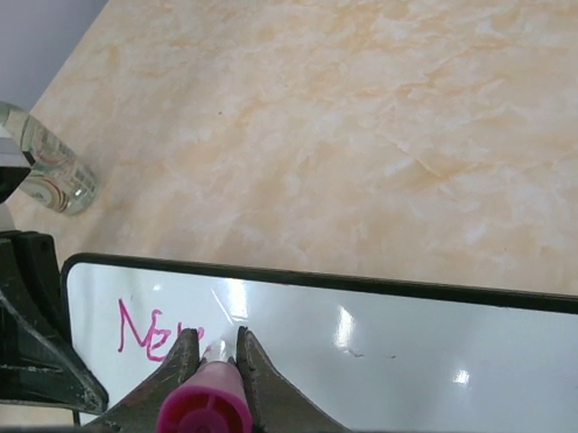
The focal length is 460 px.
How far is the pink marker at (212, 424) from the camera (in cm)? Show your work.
True size ≈ 1.5 cm
Opposite edges: (156, 424), (252, 424)
Apparent size = 252 − 156 = 96 px
Depth = focal length × true size ÷ apparent size = 460 × 1.5 ÷ 96 = 7.2 cm
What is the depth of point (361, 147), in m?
0.386
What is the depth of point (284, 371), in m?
0.208
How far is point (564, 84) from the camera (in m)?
0.333
